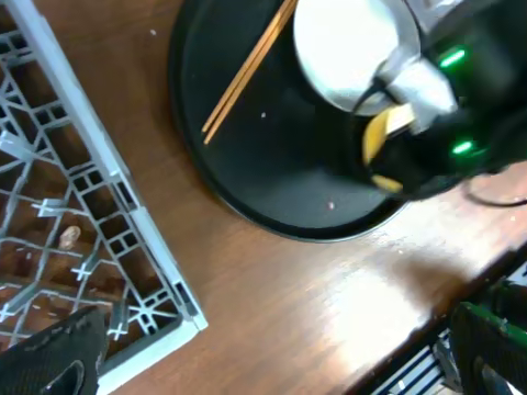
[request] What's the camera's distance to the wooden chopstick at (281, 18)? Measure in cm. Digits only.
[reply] 42.5
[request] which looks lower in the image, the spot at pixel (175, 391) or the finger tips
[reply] The spot at pixel (175, 391)
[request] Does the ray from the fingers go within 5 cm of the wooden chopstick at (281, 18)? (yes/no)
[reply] No
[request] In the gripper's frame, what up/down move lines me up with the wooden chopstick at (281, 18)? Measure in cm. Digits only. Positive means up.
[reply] 7.9
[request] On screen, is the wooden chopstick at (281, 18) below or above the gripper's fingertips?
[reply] Above
